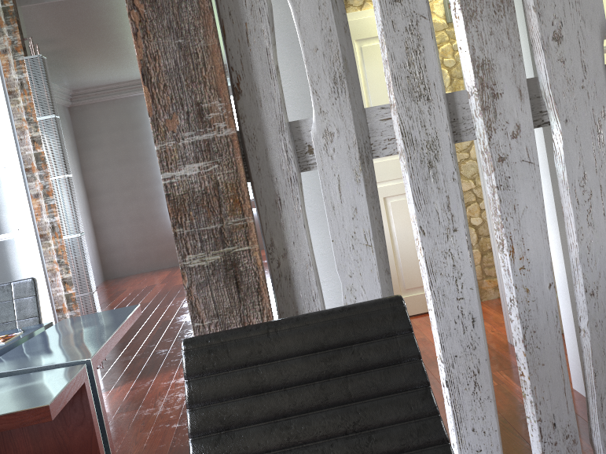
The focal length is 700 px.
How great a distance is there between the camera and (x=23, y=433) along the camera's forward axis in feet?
9.38

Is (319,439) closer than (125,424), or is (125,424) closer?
(319,439)

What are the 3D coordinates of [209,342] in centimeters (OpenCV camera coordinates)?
(-17, 21, 127)

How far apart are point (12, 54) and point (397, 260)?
9.78 ft

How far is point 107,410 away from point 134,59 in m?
5.89

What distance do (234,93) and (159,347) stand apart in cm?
458

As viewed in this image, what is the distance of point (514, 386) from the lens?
3462 mm

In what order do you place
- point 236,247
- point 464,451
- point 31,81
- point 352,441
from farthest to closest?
point 31,81 → point 464,451 → point 236,247 → point 352,441

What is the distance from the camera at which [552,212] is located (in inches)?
123

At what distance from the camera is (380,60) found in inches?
198

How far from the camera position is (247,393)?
1.27 m

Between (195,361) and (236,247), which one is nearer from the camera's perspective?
(195,361)

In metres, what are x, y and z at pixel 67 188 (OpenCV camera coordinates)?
(-1.55, -0.25, 4.65)

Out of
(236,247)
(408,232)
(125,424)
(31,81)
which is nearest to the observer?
(236,247)

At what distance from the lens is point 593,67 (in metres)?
1.60

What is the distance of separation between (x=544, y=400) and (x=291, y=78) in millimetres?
1027

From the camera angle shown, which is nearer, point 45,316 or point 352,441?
point 352,441

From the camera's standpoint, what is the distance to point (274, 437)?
49.5 inches

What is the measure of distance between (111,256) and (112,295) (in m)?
2.00

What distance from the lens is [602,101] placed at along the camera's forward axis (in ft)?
5.27

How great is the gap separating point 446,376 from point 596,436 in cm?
41

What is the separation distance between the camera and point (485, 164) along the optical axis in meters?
1.61

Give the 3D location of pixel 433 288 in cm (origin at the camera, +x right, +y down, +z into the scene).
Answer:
(31, 14, 162)
